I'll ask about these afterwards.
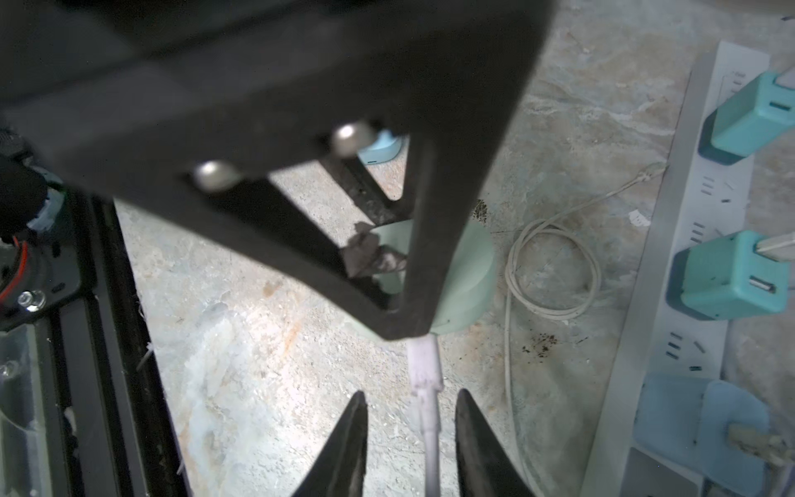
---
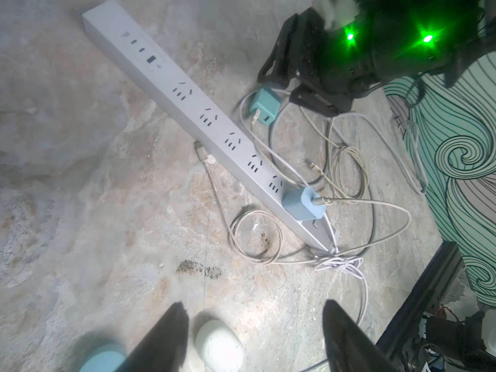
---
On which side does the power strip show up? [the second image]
left
